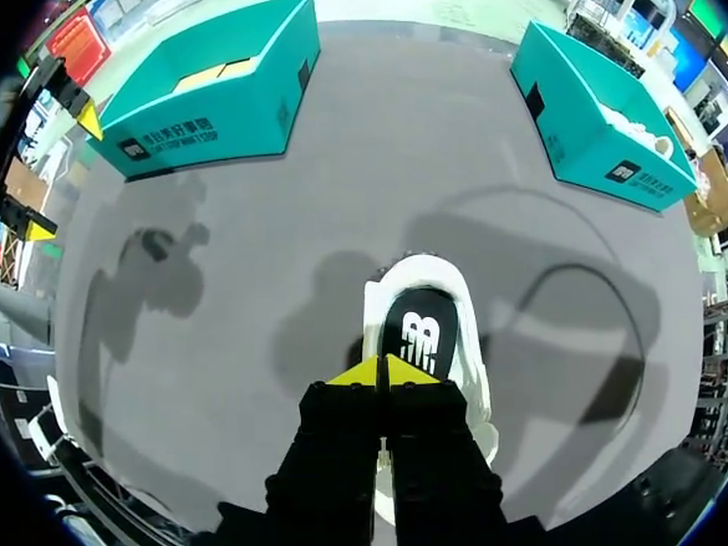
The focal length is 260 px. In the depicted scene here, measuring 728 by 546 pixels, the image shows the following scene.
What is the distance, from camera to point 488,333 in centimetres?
26.3

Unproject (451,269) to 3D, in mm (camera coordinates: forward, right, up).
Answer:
(173, 59, 2)

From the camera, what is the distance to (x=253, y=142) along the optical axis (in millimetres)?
294

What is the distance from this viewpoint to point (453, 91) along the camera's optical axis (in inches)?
13.56

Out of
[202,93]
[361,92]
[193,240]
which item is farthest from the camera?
[361,92]

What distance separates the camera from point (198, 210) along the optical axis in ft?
1.016

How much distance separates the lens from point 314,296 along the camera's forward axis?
0.279 m

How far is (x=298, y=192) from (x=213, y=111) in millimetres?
153

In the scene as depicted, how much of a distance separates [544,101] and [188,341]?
2.055ft

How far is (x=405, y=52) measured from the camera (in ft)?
1.226

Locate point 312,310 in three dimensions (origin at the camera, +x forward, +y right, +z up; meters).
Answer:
(0.276, -0.054, -0.040)

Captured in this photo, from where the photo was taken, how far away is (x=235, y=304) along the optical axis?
0.918 feet

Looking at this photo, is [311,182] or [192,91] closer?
[192,91]

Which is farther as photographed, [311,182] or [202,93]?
[311,182]

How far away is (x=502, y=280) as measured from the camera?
275mm

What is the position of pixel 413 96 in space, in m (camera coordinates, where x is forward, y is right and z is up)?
(0.342, 0.074, 0.277)

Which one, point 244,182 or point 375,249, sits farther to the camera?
point 244,182

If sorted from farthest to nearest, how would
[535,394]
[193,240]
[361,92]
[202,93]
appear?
1. [361,92]
2. [193,240]
3. [535,394]
4. [202,93]

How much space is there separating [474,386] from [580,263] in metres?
0.262

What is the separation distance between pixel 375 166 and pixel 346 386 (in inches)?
11.25

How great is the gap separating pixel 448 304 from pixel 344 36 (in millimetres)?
580

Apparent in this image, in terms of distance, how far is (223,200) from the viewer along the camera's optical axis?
311 millimetres

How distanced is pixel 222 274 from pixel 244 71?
231mm
